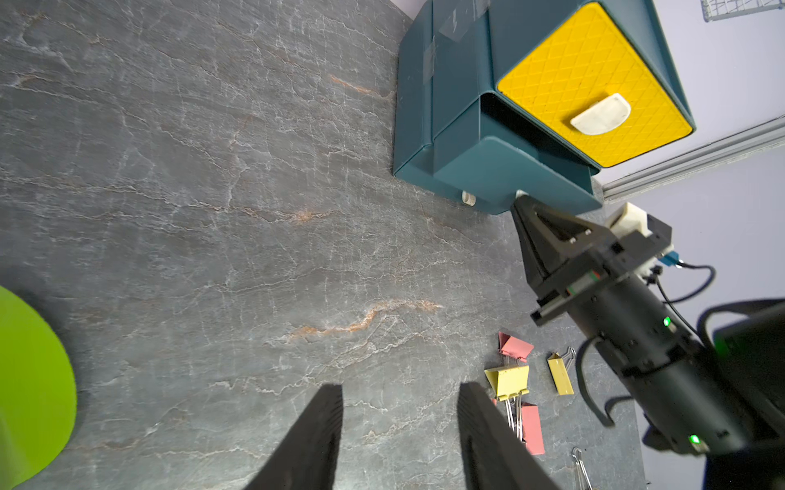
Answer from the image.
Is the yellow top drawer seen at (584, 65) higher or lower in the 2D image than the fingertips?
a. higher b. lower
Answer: a.
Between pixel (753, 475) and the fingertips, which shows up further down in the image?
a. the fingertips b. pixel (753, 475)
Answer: b.
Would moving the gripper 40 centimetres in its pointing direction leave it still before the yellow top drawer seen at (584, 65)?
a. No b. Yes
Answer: a.
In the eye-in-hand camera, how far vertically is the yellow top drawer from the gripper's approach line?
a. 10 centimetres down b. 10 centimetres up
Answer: b.
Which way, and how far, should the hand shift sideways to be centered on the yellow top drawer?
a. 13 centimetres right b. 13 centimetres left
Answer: a.
